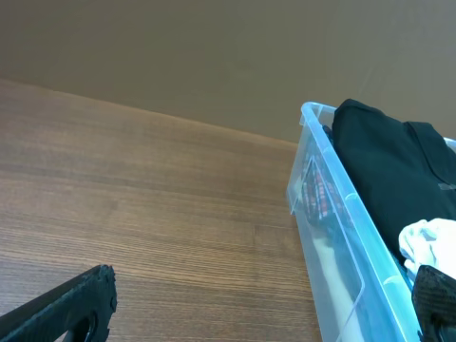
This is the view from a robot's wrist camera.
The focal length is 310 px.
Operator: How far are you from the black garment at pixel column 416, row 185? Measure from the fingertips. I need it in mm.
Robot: 287 mm
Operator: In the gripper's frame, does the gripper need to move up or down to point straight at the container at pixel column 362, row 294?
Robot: Down
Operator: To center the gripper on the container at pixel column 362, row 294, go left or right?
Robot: Right
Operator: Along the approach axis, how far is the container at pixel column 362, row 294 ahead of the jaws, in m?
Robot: 0.082 m
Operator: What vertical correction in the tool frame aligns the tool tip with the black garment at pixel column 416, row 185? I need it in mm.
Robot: 87 mm down
